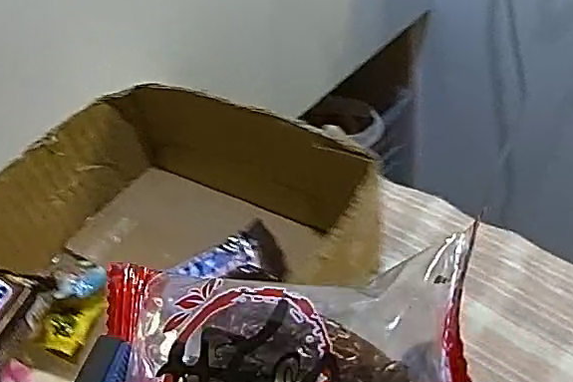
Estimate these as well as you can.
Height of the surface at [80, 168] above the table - 31 mm.
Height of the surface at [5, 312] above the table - 50 mm.
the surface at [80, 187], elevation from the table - 22 mm.
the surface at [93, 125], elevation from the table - 47 mm.
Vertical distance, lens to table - 236 mm.
